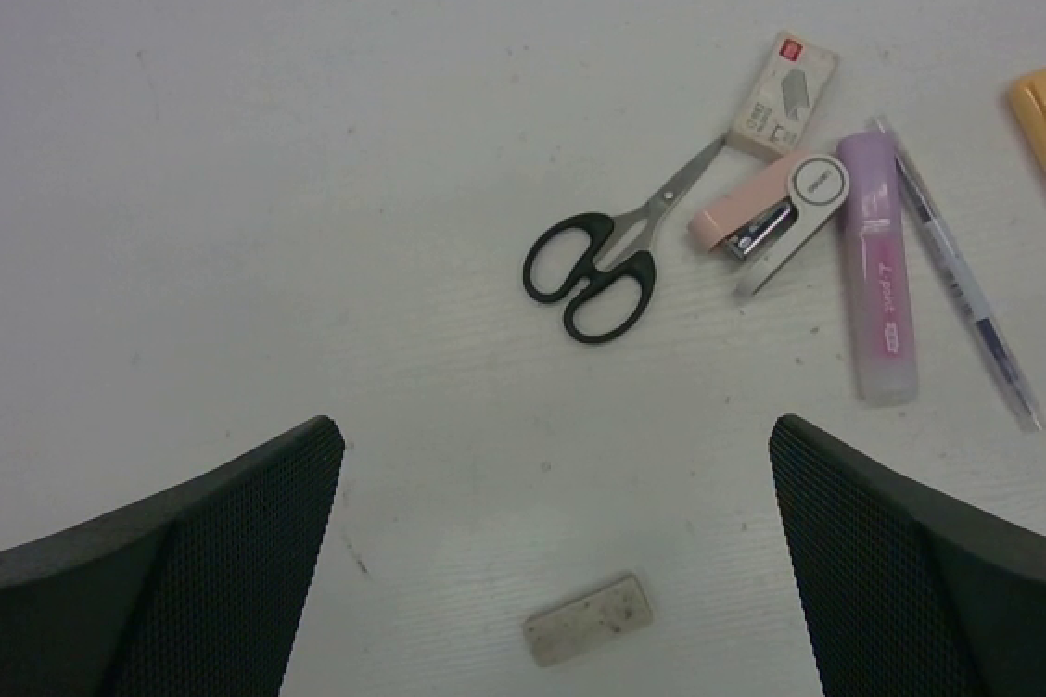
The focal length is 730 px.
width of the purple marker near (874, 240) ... 2.3 centimeters
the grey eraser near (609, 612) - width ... 2.1 centimeters
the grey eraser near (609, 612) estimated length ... 5.4 centimeters
